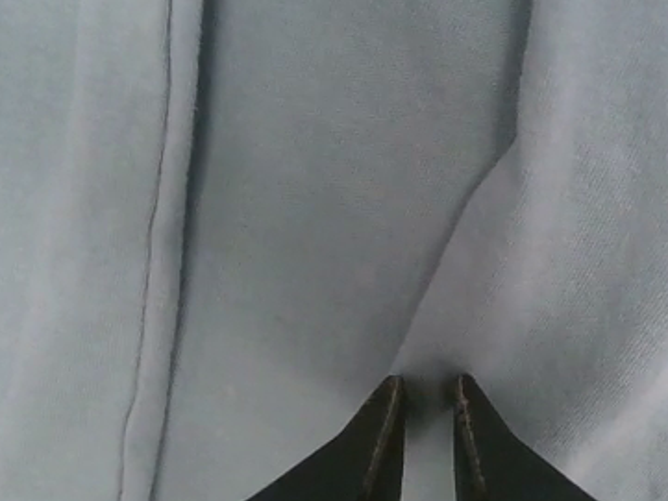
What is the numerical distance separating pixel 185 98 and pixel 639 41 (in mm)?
77

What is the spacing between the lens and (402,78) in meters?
0.12

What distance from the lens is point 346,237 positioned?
0.14m

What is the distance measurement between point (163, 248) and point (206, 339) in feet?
0.08

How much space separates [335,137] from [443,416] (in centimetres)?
6.0

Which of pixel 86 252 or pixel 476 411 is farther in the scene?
pixel 86 252

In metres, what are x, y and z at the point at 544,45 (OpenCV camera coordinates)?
(0.033, -0.032, 0.111)

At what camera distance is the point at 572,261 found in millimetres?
124

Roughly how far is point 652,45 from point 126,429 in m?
0.14

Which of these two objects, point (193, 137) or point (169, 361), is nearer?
point (193, 137)

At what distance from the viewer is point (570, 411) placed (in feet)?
0.45

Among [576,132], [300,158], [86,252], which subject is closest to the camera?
[576,132]

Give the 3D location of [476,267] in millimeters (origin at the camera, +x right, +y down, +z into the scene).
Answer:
(26, 3, 131)

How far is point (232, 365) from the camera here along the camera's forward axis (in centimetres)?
16.3

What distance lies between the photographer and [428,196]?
0.13 metres

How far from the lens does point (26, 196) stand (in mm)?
158

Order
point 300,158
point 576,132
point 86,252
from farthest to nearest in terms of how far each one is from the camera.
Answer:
point 86,252, point 300,158, point 576,132

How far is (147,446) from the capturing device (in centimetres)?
17.9

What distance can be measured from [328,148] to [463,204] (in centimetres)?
2.6

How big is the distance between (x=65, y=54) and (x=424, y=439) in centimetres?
10.1

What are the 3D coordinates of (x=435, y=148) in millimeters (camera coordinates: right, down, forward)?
(18, -18, 127)

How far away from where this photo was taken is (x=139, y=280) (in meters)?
0.16
